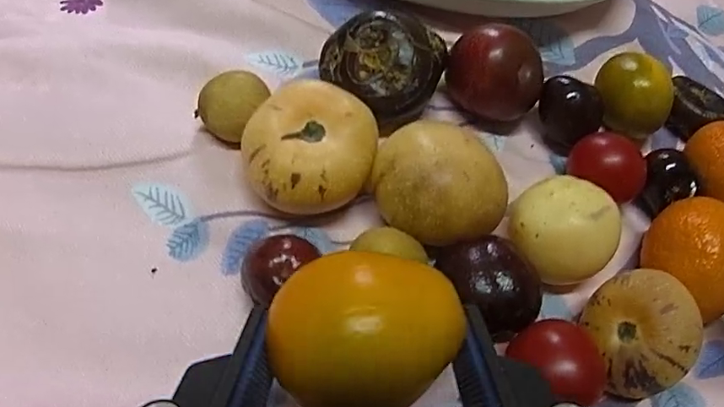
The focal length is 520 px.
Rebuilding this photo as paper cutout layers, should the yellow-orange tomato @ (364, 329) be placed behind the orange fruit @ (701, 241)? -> no
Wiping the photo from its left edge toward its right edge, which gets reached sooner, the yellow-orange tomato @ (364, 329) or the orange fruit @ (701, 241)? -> the yellow-orange tomato
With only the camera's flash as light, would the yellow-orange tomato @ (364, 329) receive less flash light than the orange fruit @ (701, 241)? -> no
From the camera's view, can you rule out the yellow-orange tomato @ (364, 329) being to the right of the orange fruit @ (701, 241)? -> yes
